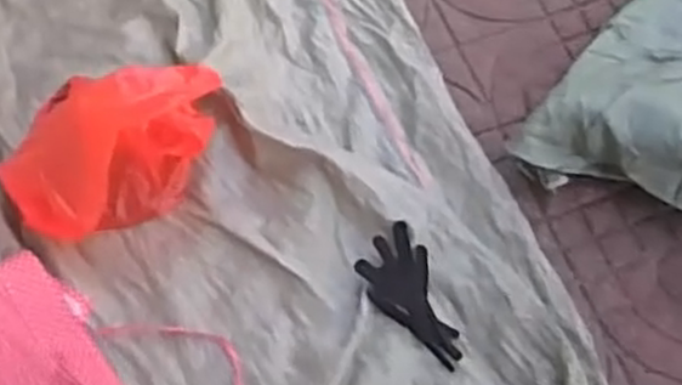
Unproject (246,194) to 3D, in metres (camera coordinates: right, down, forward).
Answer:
(-0.102, 0.003, 1.029)

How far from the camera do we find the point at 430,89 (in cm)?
107.5

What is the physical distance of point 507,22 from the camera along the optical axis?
114.0 centimetres

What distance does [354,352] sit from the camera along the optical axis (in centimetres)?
95.0

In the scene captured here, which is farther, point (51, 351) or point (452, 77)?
point (452, 77)

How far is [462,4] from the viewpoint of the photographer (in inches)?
45.49

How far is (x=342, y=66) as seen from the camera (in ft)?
3.622

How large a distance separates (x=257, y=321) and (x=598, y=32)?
1.700ft

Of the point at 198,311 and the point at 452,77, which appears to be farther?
the point at 452,77

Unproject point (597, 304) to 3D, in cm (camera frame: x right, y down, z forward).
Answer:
(27.0, 11.8, 99.0)

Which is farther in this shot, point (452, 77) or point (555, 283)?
point (452, 77)

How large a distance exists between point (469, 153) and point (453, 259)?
0.410ft

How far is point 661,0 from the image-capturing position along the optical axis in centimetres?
110.1

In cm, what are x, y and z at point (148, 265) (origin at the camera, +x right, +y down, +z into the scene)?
(-20.3, 7.7, 99.9)

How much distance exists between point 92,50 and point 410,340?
507 millimetres

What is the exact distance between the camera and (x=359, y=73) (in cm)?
109.9

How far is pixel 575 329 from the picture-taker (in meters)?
0.957

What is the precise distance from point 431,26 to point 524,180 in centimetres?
23.2

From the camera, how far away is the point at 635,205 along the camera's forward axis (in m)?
1.022

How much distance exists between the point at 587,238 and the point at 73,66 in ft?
2.021

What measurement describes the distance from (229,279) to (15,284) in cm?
21.4
